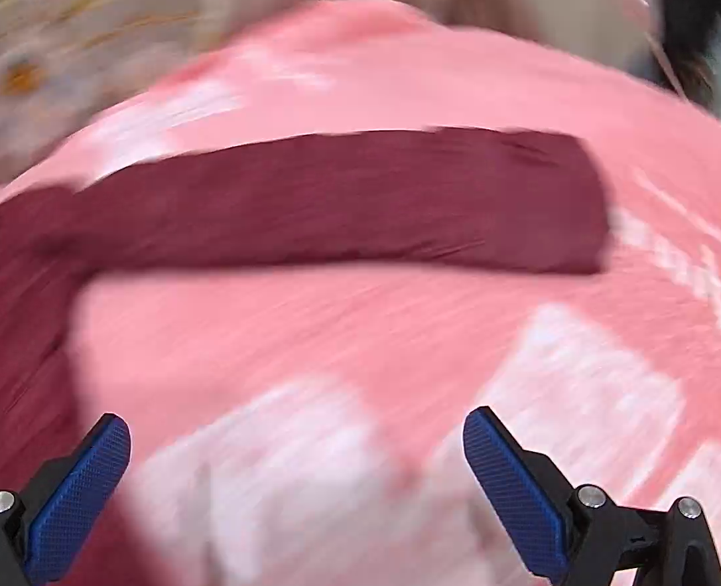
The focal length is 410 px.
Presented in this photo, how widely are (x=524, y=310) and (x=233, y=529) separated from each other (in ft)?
0.537

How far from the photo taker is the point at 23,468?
145 mm

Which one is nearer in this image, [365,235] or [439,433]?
[439,433]

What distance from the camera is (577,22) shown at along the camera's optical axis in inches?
24.26

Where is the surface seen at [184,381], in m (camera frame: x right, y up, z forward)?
(-0.089, -0.046, 0.193)

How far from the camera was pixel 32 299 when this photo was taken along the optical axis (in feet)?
0.793

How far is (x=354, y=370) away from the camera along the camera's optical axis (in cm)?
18.3

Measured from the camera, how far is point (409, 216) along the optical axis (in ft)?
0.777

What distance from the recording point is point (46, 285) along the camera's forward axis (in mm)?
249

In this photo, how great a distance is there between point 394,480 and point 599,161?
26.5 cm

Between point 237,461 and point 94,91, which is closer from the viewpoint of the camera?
point 237,461

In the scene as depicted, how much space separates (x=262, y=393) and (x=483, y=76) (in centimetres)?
40.1

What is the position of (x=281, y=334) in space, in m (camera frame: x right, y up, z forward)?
(-0.040, -0.021, 0.203)

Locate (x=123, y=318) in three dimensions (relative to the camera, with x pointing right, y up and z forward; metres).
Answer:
(-0.152, -0.017, 0.233)

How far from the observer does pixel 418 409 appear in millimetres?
166

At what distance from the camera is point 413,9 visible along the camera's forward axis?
2.067ft

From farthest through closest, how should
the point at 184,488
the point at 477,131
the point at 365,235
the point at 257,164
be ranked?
1. the point at 257,164
2. the point at 477,131
3. the point at 365,235
4. the point at 184,488

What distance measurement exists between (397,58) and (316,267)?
0.391 m

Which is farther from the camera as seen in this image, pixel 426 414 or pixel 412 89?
pixel 412 89

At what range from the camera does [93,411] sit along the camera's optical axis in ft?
0.605

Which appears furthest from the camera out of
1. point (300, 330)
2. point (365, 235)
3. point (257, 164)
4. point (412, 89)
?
point (412, 89)

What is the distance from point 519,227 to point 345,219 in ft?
0.338

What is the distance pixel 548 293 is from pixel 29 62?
0.699 meters
